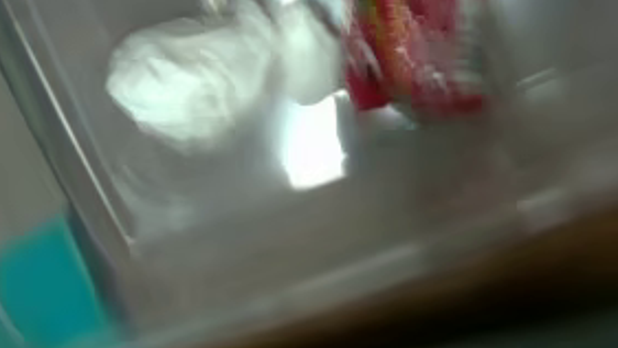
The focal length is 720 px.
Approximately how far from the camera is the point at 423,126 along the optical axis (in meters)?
0.28

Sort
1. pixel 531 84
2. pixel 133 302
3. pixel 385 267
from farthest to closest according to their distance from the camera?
pixel 133 302 → pixel 385 267 → pixel 531 84

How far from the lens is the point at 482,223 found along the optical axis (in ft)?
0.95

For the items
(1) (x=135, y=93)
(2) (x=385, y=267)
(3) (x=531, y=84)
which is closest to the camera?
(1) (x=135, y=93)

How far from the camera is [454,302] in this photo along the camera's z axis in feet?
0.98

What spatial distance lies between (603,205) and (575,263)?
25 mm

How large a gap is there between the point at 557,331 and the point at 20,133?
226 mm

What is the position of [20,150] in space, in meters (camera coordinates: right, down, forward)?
(-0.113, -0.009, 0.268)

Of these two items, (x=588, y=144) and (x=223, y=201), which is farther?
(x=223, y=201)

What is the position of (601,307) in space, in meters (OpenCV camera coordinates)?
(0.112, 0.051, 0.289)

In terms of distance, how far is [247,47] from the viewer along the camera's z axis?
0.25 m

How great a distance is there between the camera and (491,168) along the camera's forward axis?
28.5 cm

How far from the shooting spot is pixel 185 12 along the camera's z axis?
0.28 m

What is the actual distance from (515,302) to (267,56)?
141 mm

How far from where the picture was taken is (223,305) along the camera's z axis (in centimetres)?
31.5

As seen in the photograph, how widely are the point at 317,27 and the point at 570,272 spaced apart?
0.14m

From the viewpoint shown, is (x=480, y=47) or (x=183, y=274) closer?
(x=480, y=47)

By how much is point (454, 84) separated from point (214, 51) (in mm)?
86

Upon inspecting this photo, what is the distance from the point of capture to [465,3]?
25.2 cm

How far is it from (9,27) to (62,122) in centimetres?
4.6

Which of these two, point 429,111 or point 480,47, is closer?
point 480,47

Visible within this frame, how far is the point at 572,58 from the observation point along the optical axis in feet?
0.88

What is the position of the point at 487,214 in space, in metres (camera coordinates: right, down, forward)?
(0.069, 0.016, 0.289)
